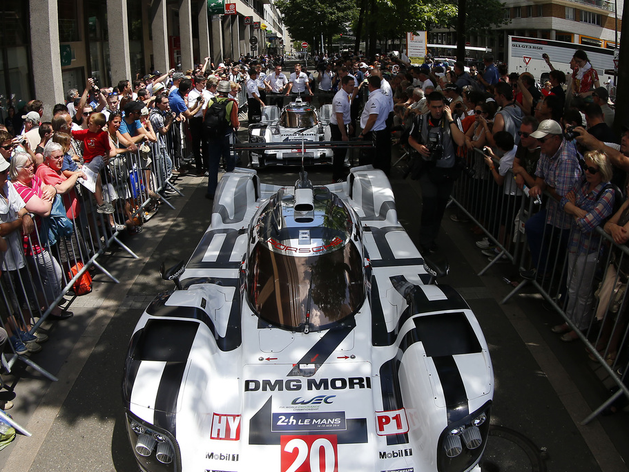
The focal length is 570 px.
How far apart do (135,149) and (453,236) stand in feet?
15.2

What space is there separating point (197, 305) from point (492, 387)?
2.09 m

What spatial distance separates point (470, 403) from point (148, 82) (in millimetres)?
14626

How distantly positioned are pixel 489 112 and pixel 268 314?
5.26 m

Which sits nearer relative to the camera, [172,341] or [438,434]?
[438,434]

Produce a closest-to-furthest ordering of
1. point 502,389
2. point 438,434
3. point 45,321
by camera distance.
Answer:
point 438,434
point 502,389
point 45,321

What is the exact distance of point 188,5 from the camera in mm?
25181

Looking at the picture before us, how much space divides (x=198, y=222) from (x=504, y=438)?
19.2 feet

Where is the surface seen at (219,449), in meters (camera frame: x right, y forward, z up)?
(-0.54, 3.27, -1.22)

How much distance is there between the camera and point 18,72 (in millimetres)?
15846

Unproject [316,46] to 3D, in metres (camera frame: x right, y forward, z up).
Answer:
(0.22, 58.36, 19.22)

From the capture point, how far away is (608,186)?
484 cm

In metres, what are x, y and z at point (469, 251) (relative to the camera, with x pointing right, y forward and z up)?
(1.99, 7.37, -0.20)

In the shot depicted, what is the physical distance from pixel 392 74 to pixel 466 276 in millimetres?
12965

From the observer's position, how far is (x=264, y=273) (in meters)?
4.21

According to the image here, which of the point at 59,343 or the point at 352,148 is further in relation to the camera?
the point at 352,148

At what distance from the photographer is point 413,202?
952cm

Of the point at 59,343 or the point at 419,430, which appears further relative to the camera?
the point at 59,343

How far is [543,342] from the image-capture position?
5266 mm

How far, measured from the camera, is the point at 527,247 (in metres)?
6.19

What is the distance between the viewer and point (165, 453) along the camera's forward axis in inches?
127

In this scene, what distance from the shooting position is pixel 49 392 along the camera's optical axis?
15.4 feet

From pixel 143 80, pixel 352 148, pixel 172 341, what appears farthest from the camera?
pixel 143 80
